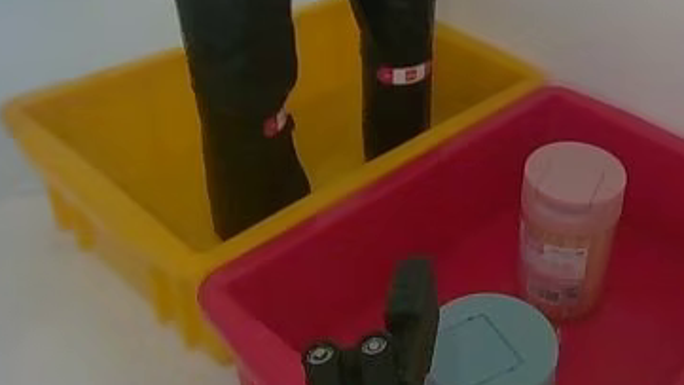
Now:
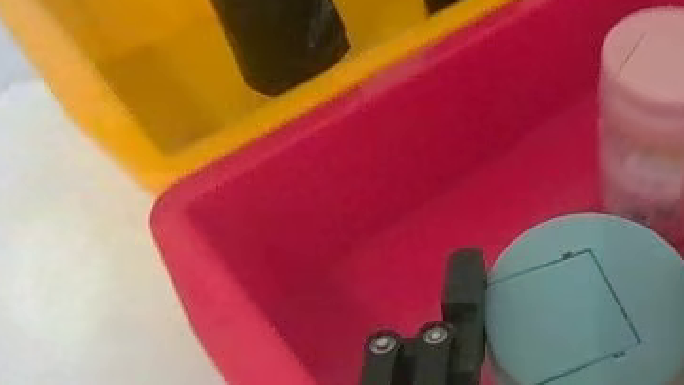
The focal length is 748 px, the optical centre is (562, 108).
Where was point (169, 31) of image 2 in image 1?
[140, 171]
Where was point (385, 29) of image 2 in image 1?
[328, 168]
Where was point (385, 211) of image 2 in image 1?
[352, 304]
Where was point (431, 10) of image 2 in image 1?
[370, 151]
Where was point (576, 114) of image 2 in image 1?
[494, 228]
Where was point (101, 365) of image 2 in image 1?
out of view
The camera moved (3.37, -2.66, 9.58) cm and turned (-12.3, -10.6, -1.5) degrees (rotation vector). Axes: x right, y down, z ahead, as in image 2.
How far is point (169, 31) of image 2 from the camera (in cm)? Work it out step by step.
Same point in image 1: (140, 171)
Lens distortion: small
Corrected for the turn = (140, 171) rotated by (12.3, 10.6, 1.5) degrees = (306, 2)
Disparity in x = 306 − 169 = 137 px
Pixels from centre = 306 − 562 = -256 px
Depth = (focal length × move right − pixels from centre × move ahead) / disparity = (748 × 3.37 − (-256) × 9.58) / 137 = (2520.76 − (-2452.48)) / 137 = 4973.24 / 137 = 36.3 cm
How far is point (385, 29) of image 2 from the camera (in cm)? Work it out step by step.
Same point in image 1: (328, 168)
Lens distortion: small
Corrected for the turn = (328, 168) rotated by (12.3, 10.6, 1.5) degrees = (473, 3)
Disparity in x = 473 − 385 = 88 px
Pixels from centre = 473 − 562 = -89 px
Depth = (focal length × move right − pixels from centre × move ahead) / disparity = (748 × 3.37 − (-89) × 9.58) / 88 = (2520.76 − (-852.62)) / 88 = 3373.38 / 88 = 38.3 cm
